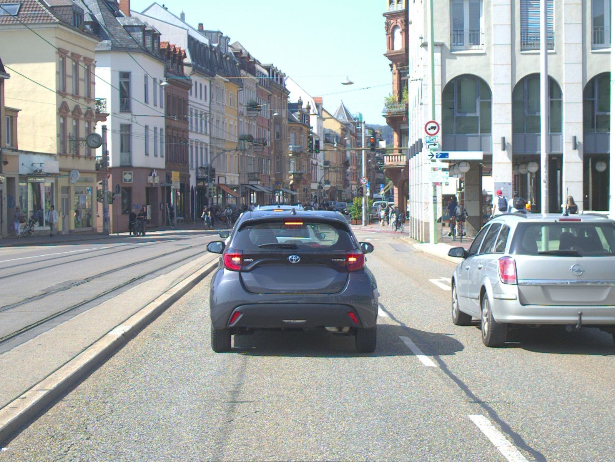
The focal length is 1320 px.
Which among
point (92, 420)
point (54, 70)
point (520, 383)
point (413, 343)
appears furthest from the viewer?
point (54, 70)

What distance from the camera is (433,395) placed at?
1073cm

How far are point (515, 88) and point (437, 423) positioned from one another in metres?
45.3

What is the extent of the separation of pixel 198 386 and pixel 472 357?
3589 millimetres

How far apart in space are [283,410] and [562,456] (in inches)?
93.5

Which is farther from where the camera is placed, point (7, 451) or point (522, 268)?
point (522, 268)

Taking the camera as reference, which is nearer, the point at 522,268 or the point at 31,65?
the point at 522,268

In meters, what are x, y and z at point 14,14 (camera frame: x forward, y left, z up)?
(75.66, 16.92, 12.37)

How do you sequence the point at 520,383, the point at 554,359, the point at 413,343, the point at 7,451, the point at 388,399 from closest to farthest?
the point at 7,451 < the point at 388,399 < the point at 520,383 < the point at 554,359 < the point at 413,343

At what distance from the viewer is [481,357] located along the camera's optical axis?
13680 mm

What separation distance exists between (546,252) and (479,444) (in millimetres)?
5965

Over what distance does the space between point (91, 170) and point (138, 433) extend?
69873mm

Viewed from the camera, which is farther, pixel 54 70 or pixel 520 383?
pixel 54 70

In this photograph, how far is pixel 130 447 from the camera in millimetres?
8374

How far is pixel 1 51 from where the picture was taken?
65.3 metres

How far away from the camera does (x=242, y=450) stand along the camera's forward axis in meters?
8.21

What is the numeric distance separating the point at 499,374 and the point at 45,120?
65.9 metres

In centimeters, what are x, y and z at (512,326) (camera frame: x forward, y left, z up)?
(1376, -214, -99)

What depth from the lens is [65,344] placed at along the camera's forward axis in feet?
45.3

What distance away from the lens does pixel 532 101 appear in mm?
54066

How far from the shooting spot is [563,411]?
1007 centimetres

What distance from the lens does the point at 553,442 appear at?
8.74 metres

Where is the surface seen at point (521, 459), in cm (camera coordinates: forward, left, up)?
(802, -130, -138)
